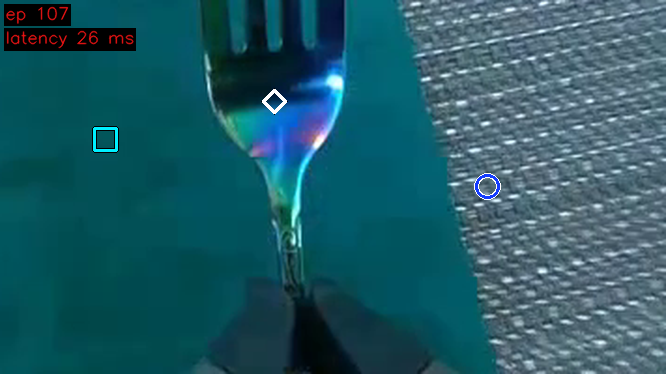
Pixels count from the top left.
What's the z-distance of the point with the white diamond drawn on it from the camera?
About 10.3 cm.
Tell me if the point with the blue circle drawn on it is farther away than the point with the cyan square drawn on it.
Yes.
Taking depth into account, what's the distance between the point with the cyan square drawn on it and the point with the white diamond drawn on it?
About 6.3 cm.
